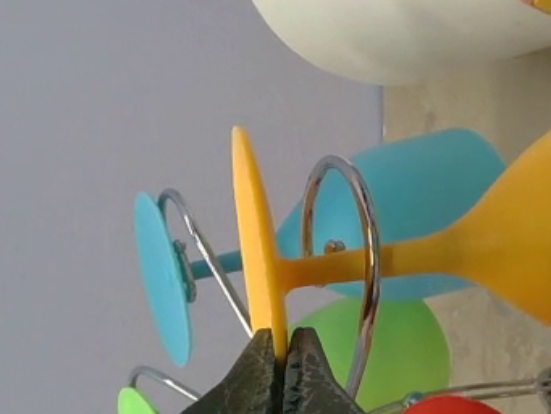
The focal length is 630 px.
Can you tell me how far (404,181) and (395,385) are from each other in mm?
111

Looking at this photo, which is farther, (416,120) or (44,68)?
(416,120)

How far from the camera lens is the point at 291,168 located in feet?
2.098

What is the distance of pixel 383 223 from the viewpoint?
278mm

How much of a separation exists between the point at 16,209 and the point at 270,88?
25.8cm

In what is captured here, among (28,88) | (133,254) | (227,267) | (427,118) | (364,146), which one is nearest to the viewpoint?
(227,267)

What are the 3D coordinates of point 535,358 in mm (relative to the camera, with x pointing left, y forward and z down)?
(-217, 504, 126)

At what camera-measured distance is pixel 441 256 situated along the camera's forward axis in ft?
0.517

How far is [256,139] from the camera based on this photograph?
0.620 m

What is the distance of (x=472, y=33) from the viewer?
0.333 metres

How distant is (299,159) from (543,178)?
0.492 metres

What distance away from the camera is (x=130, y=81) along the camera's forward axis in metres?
0.563

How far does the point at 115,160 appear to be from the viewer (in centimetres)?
55.9

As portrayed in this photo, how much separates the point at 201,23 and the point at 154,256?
368mm

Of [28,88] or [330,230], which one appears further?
[28,88]

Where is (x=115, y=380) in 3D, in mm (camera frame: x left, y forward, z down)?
(142, 563, 155)

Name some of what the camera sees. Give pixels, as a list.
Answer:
- wine glass rack (372, 243)

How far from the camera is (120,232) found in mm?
561
